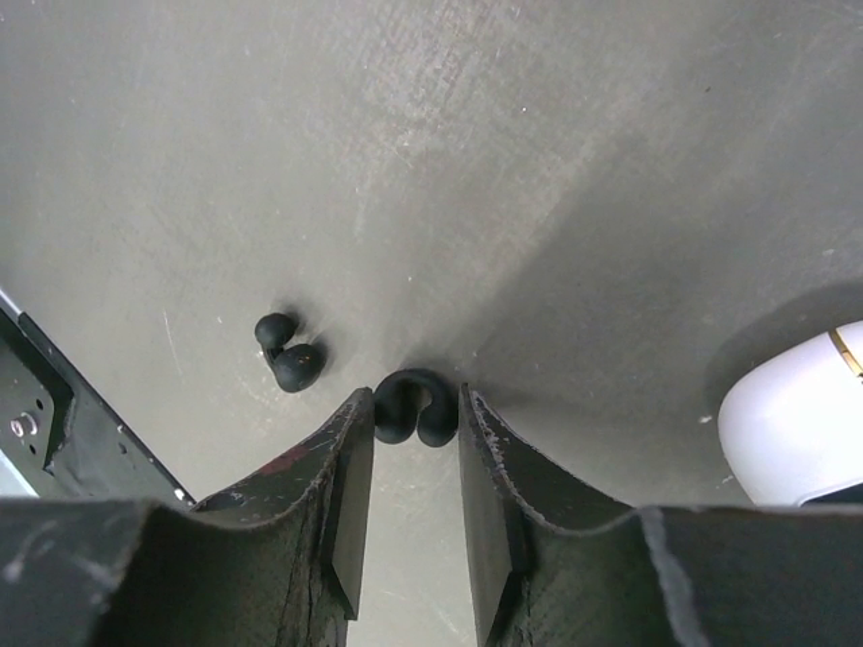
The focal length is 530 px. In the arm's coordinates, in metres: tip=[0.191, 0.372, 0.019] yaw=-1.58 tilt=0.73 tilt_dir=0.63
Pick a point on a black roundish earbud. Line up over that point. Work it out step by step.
Black roundish earbud: pixel (399, 411)
Spot straight below the gripper: (424, 394)
Error right in the picture ≈ -0.006 m
Error up in the picture ≈ -0.004 m
Picture right, in the arm's axes = (cos(yaw), sin(yaw)) = (cos(-1.58), sin(-1.58)) = (-0.009, -1.000)
Picture up, in the arm's axes = (-sin(yaw), cos(yaw)) = (1.000, -0.009)
Move = error right * picture right + error up * picture up = -0.006 * (-0.009, -1.000) + (-0.004) * (1.000, -0.009) = (-0.004, 0.006) m
New position = tip + move = (0.191, 0.372) + (-0.004, 0.006) = (0.187, 0.378) m
Distance to move = sqrt((-0.004)^2 + 0.006^2) = 0.007 m
Lined up before moving (within 0.02 m)? 0.007 < 0.02, so yes
